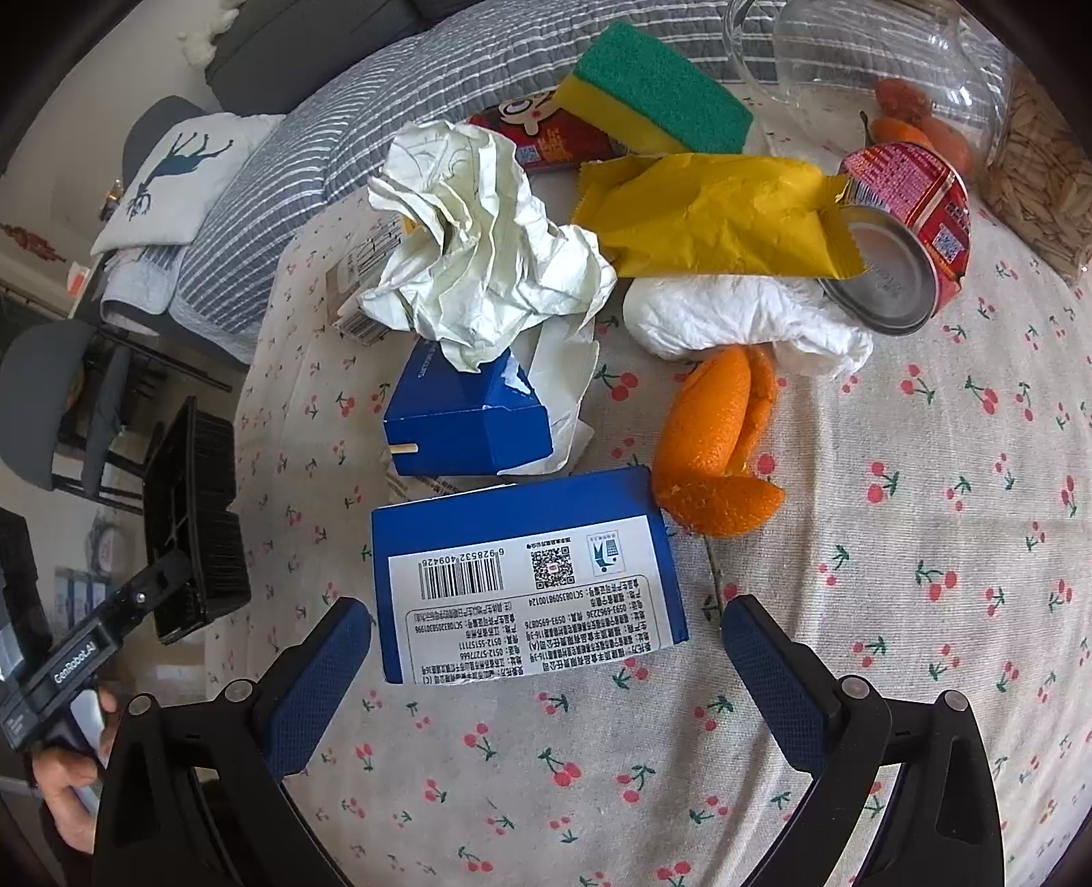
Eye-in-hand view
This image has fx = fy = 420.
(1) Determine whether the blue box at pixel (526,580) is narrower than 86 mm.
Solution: Yes.
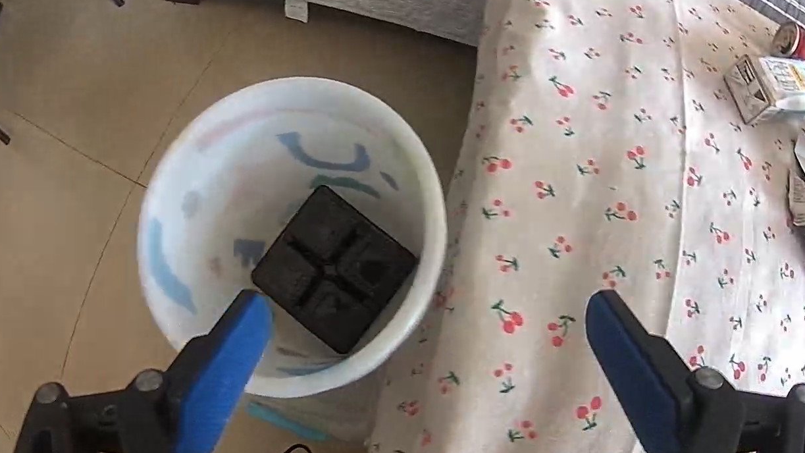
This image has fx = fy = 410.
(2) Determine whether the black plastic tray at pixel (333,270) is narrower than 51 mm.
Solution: No.
